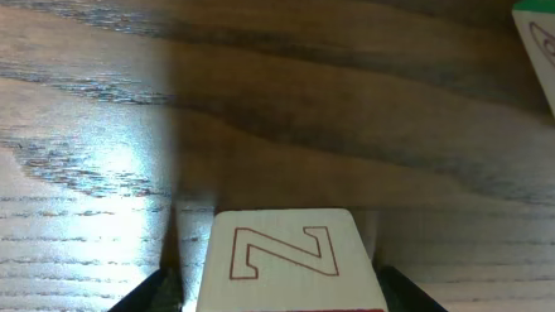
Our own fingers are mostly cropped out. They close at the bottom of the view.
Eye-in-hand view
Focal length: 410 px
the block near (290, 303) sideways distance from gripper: Right: 4 mm
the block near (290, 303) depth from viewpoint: 62 mm
